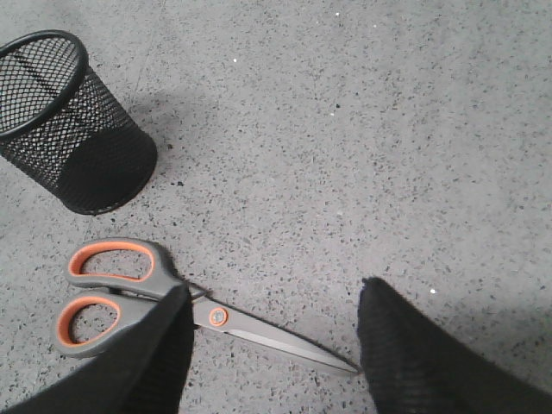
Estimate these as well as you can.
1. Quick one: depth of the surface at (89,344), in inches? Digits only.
10.0
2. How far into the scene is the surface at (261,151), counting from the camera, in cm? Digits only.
30.7
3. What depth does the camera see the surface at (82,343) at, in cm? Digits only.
25.6
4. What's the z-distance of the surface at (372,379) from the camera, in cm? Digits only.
10.4
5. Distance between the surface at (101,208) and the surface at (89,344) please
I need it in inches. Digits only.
3.9
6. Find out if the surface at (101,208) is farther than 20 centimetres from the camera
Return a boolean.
true
